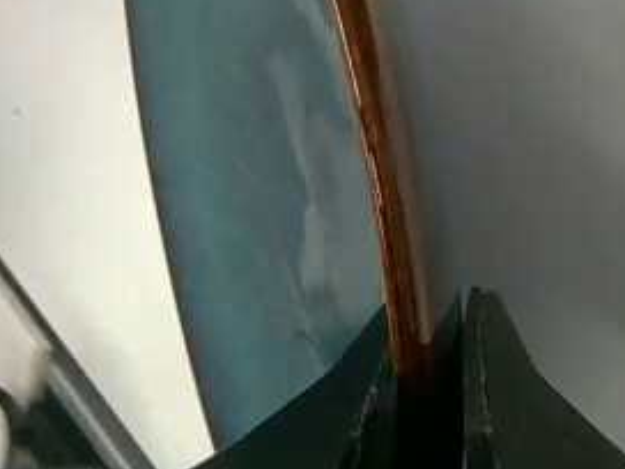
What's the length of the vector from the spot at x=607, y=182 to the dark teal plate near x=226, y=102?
8.9 centimetres or so.
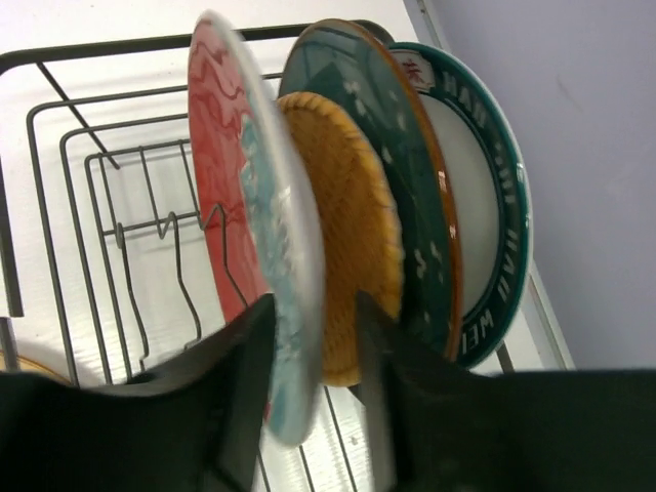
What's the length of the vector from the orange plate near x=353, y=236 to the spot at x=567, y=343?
32.6 centimetres or so.
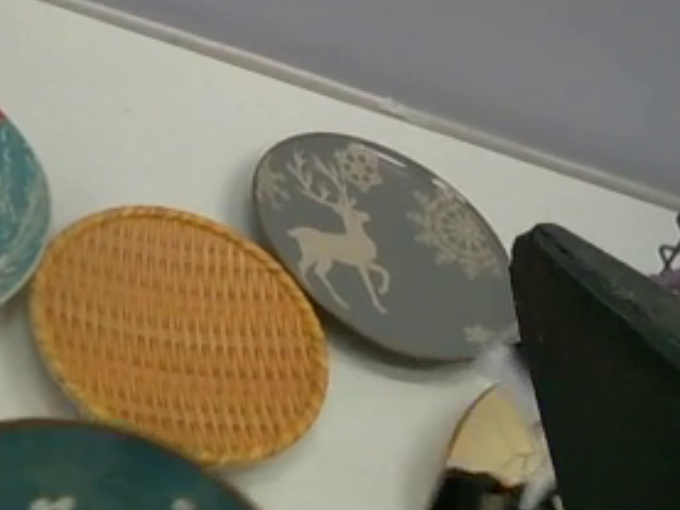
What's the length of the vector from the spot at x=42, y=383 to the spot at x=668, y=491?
43.9 centimetres or so.
